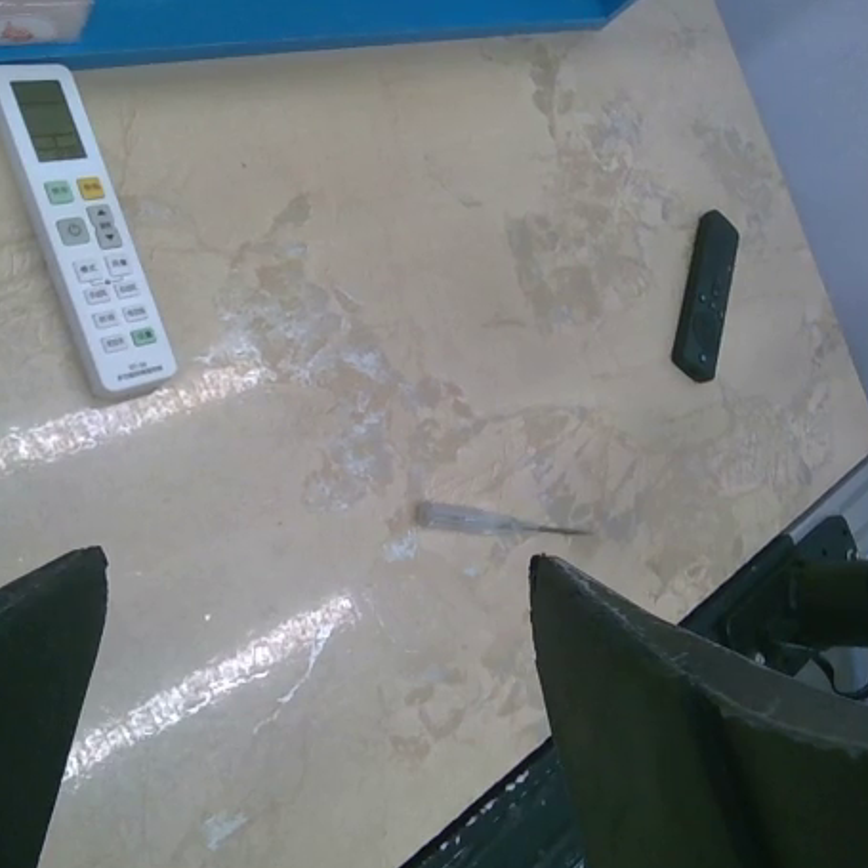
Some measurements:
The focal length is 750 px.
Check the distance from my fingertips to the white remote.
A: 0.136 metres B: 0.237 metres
B
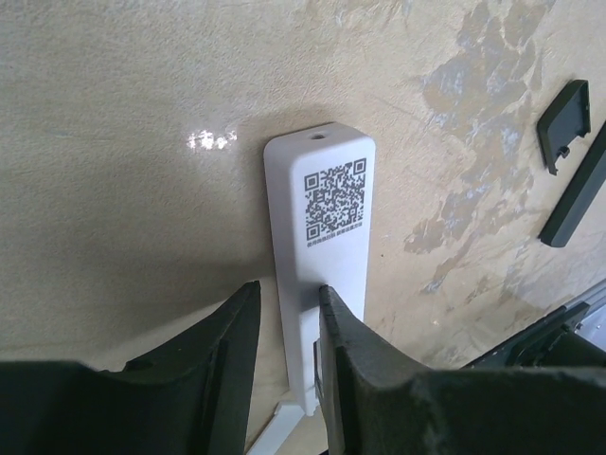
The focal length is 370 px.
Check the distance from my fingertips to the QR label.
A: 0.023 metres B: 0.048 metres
B
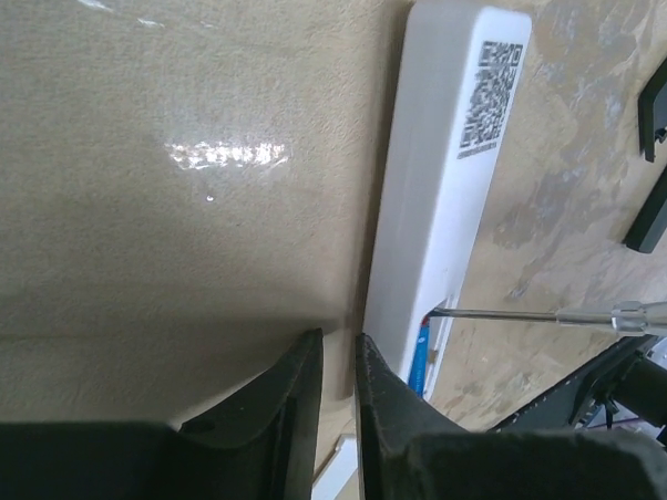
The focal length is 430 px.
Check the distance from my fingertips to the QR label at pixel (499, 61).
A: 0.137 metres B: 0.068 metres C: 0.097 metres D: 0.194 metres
C
